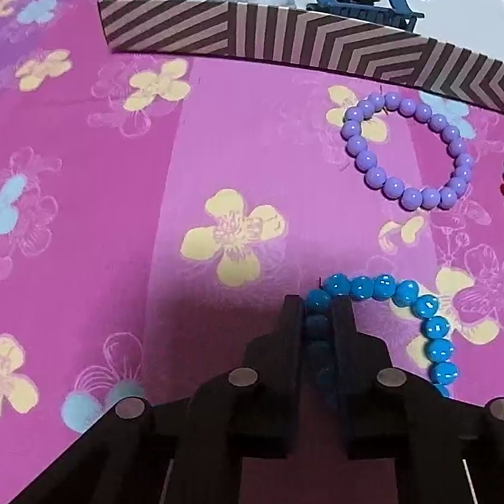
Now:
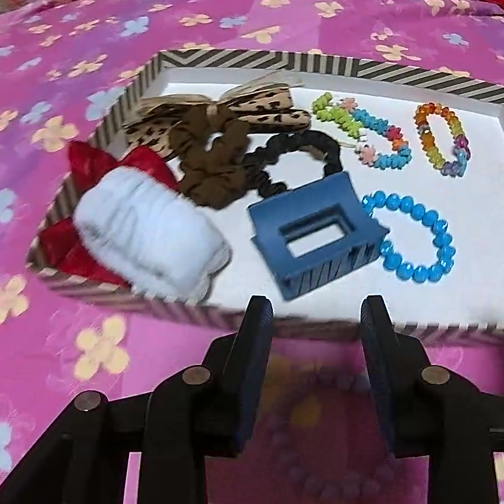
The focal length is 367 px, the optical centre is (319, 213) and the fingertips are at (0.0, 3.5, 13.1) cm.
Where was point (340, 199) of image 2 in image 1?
out of view
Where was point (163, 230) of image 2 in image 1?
out of view
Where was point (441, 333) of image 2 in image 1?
[486, 71]
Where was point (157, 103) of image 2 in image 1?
out of view
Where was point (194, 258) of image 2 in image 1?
out of view
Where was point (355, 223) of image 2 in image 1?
[396, 6]
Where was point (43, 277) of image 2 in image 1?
[114, 11]
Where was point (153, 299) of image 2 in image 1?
[244, 7]
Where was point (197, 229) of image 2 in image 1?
out of view
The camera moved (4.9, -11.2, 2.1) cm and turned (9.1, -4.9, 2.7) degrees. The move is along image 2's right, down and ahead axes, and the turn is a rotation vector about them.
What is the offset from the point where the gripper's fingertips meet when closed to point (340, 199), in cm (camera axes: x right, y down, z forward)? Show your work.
Match in image 1: out of view, so can't triangulate
Depth ≈ 20.7 cm
Right of the camera = (x − centre x) × depth ÷ focal length = (340 − 319) × 20.7 ÷ 367 = 1.2 cm
Down from the camera = (y − centre y) × depth ÷ focal length = (199 − 213) × 20.7 ÷ 367 = -0.8 cm
Offset = (right, down, depth) − fingertips = (1.2, -0.8, 20.7) − (0.0, 3.5, 13.1) = (1.2, -4.3, 7.6) cm
Between the fingers? no
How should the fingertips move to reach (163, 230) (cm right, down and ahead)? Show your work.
Match in image 1: out of view, so can't triangulate
Depth ≈ 17.4 cm
Right of the camera ≈ -7.9 cm
Down from the camera ≈ 0.9 cm
Offset = (right, down, depth) − fingertips = (-7.9, 0.9, 17.4) − (0.0, 3.5, 13.1) = (-7.9, -2.6, 4.3) cm
Between the fingers? no
